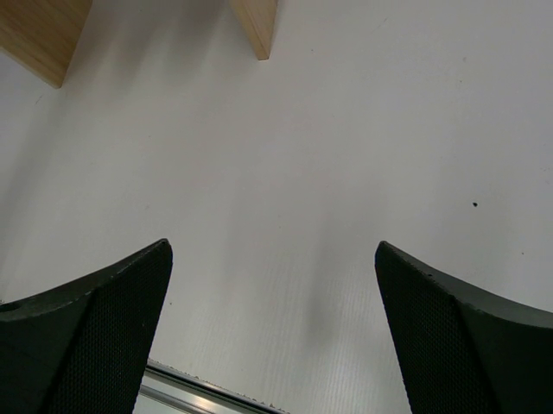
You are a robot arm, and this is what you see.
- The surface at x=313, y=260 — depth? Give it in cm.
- Approximately 35 cm
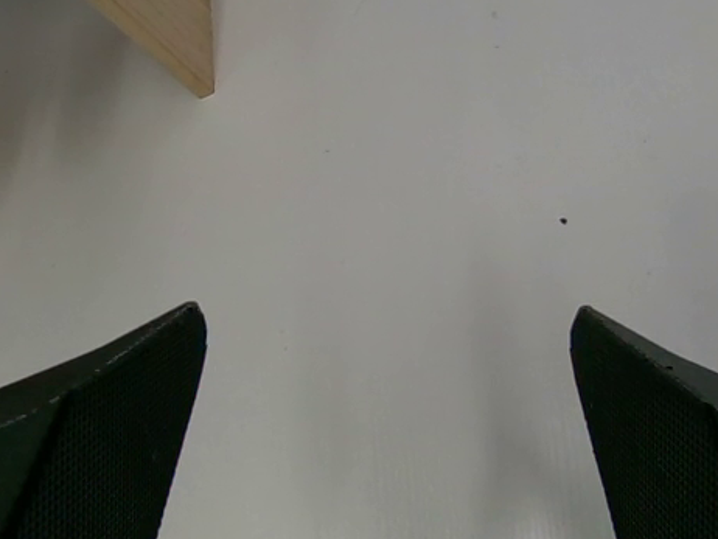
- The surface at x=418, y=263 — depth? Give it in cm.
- Approximately 38 cm
